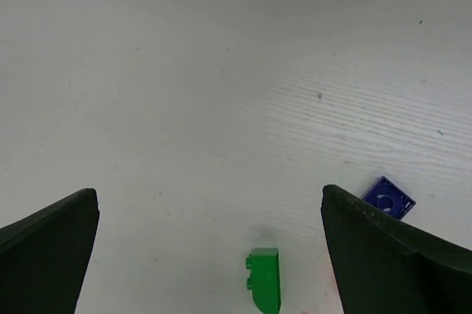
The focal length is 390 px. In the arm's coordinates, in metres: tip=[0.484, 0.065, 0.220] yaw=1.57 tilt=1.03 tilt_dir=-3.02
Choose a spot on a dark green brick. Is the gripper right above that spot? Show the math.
Dark green brick: at (266, 279)
Where the gripper would land: (263, 198)
Gap right in the picture ≈ 0.003 m
Gap up in the picture ≈ -0.062 m
Picture right, in the arm's axes = (cos(yaw), sin(yaw)) = (cos(1.57), sin(1.57)) = (0.001, 1.000)
Picture up, in the arm's axes = (-sin(yaw), cos(yaw)) = (-1.000, 0.001)
Move = gap right × picture right + gap up × picture up = 0.003 × (0.001, 1.000) + (-0.062) × (-1.000, 0.001) = (0.062, 0.003) m
Target = tip + move = (0.484, 0.065) + (0.062, 0.003) = (0.546, 0.068) m
Length of the move = √(0.062² + 0.003²) = 0.062 m
Lined up (within 0.02 m)? 0.062 ≥ 0.02, so no
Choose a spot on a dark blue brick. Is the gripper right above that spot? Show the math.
Dark blue brick: at (388, 197)
Where the gripper would land: (263, 198)
Gap right in the picture ≈ 0.098 m
Gap up in the picture ≈ -0.001 m
Picture right, in the arm's axes = (cos(yaw), sin(yaw)) = (cos(1.57), sin(1.57)) = (0.001, 1.000)
Picture up, in the arm's axes = (-sin(yaw), cos(yaw)) = (-1.000, 0.001)
Move = gap right × picture right + gap up × picture up = 0.098 × (0.001, 1.000) + (-0.001) × (-1.000, 0.001) = (0.001, 0.098) m
Target = tip + move = (0.484, 0.065) + (0.001, 0.098) = (0.485, 0.163) m
Length of the move = √(0.001² + 0.098²) = 0.098 m
Lined up (within 0.02 m)? 0.098 ≥ 0.02, so no
